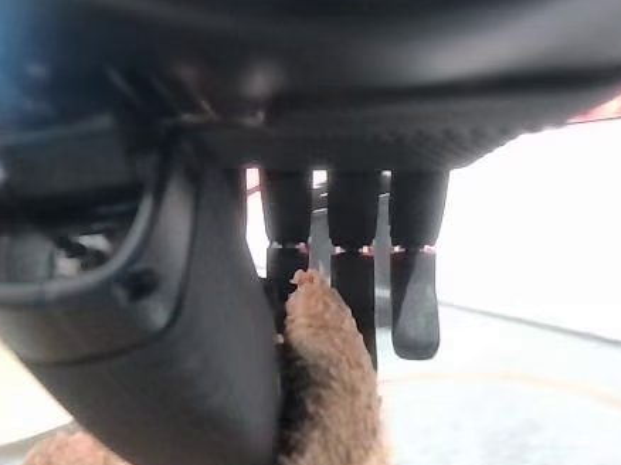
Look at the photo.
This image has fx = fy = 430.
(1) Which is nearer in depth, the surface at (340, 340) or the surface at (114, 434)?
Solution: the surface at (114, 434)
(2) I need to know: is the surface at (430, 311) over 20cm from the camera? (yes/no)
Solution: no
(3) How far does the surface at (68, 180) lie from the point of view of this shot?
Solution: about 5.3cm
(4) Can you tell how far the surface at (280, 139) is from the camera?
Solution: about 6.2cm
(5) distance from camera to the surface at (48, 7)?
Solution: about 4.6cm
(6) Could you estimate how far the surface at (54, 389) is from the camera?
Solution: about 5.6cm
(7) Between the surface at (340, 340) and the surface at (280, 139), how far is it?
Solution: about 4.8cm
